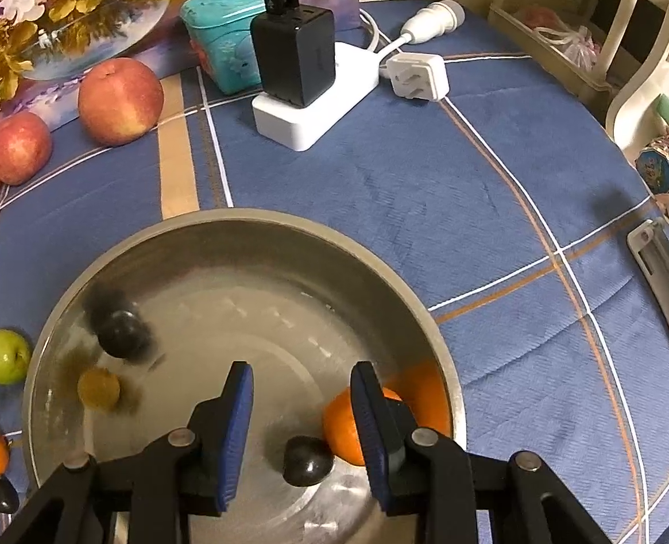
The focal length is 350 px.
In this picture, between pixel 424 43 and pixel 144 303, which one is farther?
pixel 424 43

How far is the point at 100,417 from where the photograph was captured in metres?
0.158

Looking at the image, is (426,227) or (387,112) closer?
(426,227)

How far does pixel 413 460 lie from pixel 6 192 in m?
0.411

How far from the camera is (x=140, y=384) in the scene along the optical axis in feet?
0.560

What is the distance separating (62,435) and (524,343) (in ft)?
0.902

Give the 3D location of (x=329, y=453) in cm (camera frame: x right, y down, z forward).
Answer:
(-0.1, 8.3, 14.6)

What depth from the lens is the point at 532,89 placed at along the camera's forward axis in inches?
11.46

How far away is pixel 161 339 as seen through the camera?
0.595 ft

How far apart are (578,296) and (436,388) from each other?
0.433 feet

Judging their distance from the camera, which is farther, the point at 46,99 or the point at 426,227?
the point at 46,99

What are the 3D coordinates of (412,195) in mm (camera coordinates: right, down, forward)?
(52, -51, 225)

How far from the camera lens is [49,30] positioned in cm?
18.8

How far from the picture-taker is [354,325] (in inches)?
7.20

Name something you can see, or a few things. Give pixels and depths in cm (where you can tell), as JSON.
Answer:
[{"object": "small yellowish fruit", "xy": [100, 387], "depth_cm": 15.0}, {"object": "orange", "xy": [347, 421]}, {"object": "steel bowl", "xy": [243, 232], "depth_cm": 18.3}, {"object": "dark plum", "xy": [308, 462], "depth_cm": 14.1}]

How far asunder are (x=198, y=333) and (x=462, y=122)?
254 mm

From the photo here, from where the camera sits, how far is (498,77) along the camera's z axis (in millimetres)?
296

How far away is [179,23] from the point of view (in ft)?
0.833
